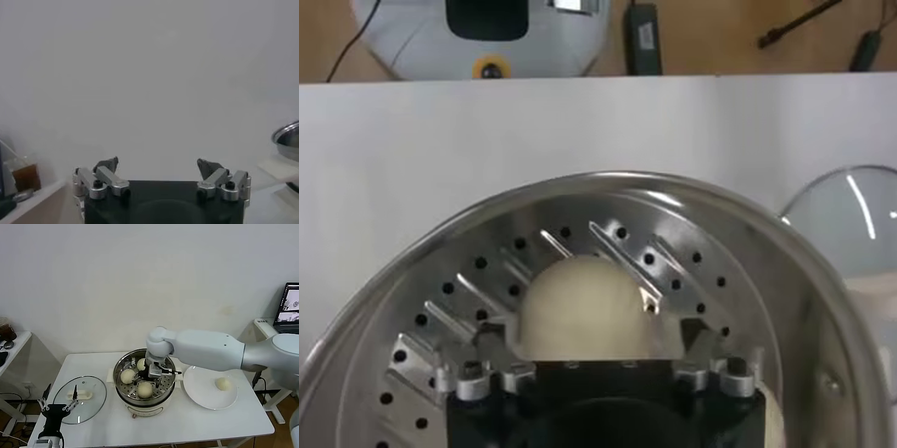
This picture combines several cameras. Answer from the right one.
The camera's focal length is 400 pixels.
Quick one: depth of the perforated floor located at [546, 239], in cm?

About 23.7 cm.

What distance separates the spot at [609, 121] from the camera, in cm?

About 40.4 cm.

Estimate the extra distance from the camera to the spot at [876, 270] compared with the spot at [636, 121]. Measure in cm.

About 8.7 cm.

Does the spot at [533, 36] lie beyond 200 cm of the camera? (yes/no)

No.

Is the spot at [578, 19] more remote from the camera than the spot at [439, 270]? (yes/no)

Yes.

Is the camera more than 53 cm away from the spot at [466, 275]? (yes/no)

No.

